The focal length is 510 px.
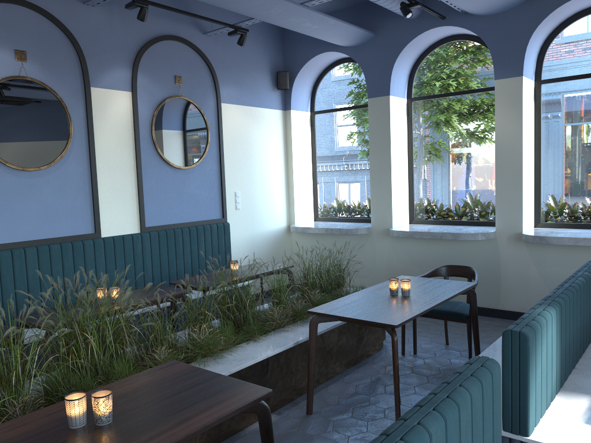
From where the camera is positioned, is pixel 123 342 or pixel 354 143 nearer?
pixel 123 342

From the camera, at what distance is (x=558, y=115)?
5.74 metres

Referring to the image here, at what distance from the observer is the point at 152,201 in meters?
5.77

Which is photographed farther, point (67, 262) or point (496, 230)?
point (496, 230)

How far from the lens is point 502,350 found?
240 centimetres

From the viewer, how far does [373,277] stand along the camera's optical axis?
6.86 m

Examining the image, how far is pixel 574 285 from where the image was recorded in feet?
10.6

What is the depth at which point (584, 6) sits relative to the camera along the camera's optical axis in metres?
5.39

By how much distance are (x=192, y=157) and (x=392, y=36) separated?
2896mm

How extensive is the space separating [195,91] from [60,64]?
5.47 ft

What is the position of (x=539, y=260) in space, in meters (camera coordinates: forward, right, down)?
(5.54, 2.64, 0.42)

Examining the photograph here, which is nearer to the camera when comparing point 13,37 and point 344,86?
point 13,37

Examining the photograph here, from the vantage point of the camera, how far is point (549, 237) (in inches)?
204

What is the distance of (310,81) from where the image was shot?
764cm

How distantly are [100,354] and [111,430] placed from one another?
3.89 ft

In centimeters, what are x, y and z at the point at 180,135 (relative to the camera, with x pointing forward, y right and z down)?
(605, -135, -101)

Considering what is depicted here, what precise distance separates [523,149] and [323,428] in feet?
12.5

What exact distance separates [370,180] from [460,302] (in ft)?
8.05

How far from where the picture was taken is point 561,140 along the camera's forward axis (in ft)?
18.9

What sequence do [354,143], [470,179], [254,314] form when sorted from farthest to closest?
[354,143], [470,179], [254,314]

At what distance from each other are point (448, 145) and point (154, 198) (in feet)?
12.1

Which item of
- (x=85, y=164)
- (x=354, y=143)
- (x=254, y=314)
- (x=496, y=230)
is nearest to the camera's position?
(x=254, y=314)

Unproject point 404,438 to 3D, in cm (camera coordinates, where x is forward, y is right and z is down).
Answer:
(143, 30, 61)
